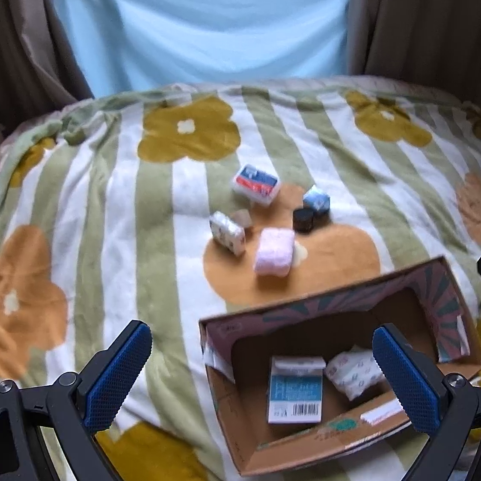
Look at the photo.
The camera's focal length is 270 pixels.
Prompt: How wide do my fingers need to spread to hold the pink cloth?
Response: 51 mm

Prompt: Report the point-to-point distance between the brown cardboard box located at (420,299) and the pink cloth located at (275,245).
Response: 244 mm

